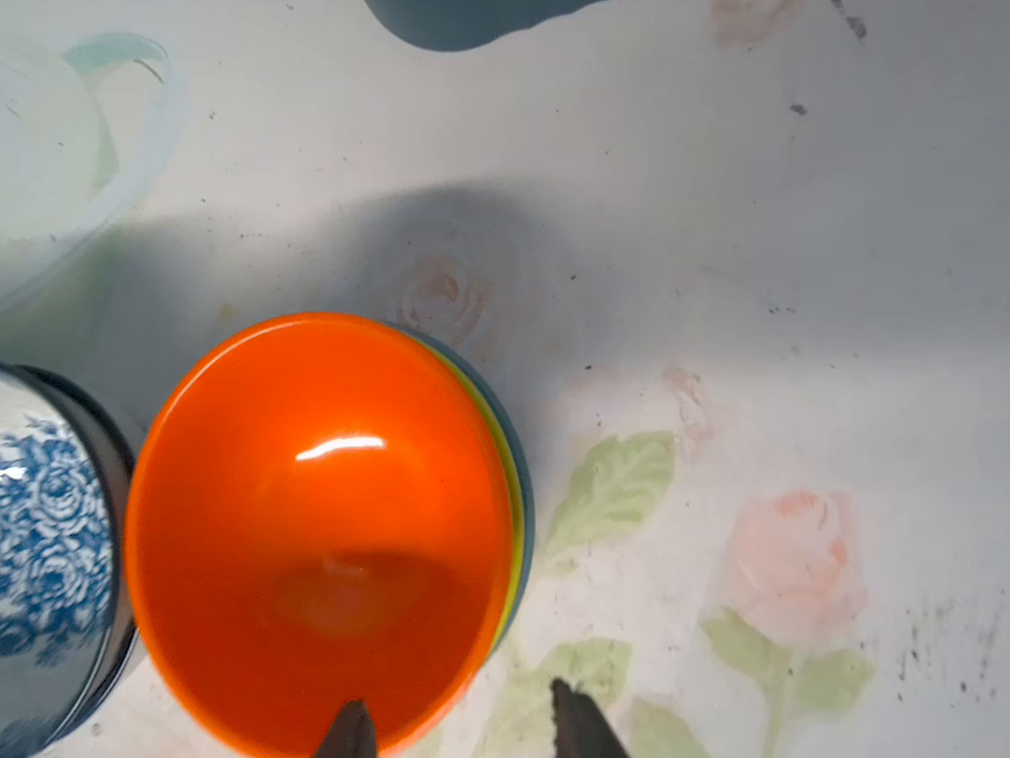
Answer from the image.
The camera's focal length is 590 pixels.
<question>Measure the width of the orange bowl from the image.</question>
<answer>approx. 10.8 cm</answer>
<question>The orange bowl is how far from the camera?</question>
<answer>approx. 19.5 cm</answer>
